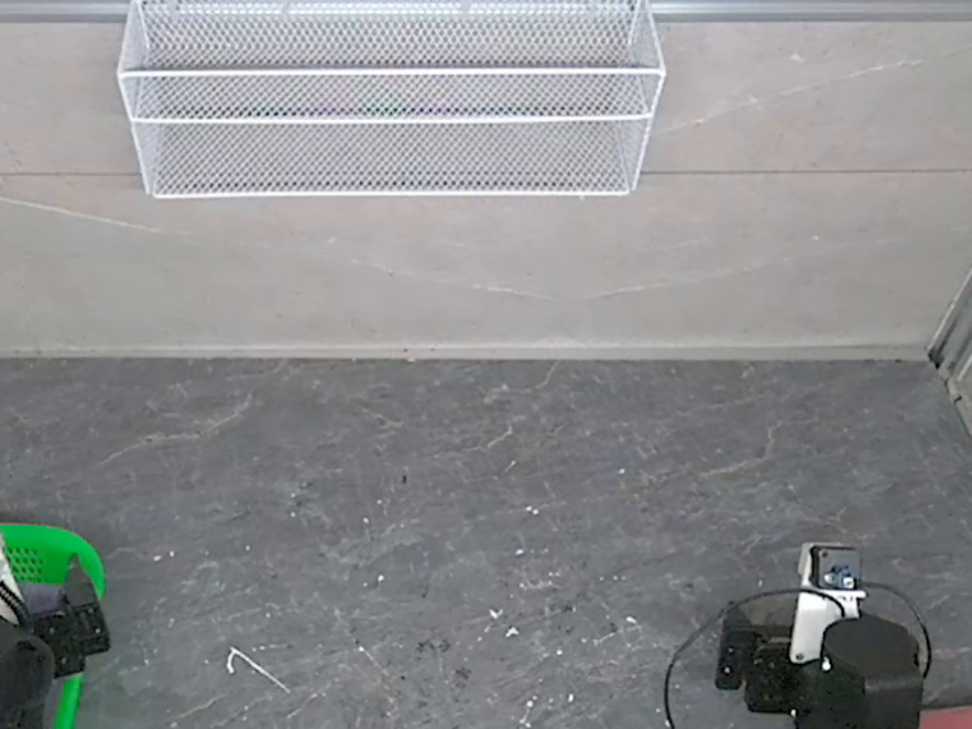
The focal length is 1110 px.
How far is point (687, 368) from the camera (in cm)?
122.6
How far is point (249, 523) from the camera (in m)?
1.09
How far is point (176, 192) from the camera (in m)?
0.96
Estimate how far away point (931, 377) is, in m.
1.25
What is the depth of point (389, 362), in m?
1.22
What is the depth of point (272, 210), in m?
1.12
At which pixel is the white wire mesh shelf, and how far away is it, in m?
(467, 105), 0.899 m
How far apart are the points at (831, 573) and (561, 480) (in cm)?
34.7
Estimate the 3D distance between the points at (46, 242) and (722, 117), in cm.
67.8
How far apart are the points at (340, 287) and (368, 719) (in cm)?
47.4
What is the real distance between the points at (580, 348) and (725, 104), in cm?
32.5
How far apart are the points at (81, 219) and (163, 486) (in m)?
0.28
